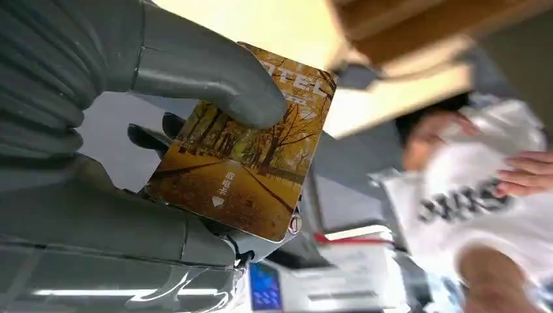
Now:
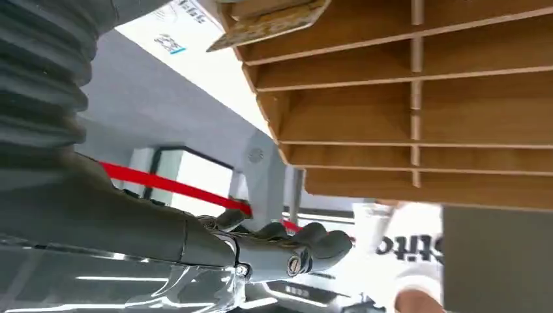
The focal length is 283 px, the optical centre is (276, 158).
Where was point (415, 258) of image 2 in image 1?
[463, 215]
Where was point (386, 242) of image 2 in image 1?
[425, 205]
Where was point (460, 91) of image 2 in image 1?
out of view
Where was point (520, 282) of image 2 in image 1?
out of view
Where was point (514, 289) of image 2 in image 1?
out of view
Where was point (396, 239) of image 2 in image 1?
[435, 198]
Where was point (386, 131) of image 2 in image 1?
out of view
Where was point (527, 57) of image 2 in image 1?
out of view
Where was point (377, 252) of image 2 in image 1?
[422, 221]
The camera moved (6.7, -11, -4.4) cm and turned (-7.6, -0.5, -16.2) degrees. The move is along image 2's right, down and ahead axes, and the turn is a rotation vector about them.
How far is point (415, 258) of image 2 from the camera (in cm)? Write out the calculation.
Match in image 1: (463, 215)
Lens distortion: small
With the camera's turn undone = (463, 215) rotated by (7.6, 0.5, 16.2) degrees = (443, 226)
Disparity in y = 226 - 258 = -32 px
Pixels from centre = 226 - 158 = 68 px
Depth = (focal length * move down - pixels from centre * move ahead) / disparity = (283 * (-11) - 68 * (-4.4)) / (-32) = (-3113 - (-299.2)) / (-32) = -2813.8 / (-32) = 87.9 cm
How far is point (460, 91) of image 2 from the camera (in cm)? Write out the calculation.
Match in image 1: out of view, so can't triangulate
Depth by eye: about 18.9 cm
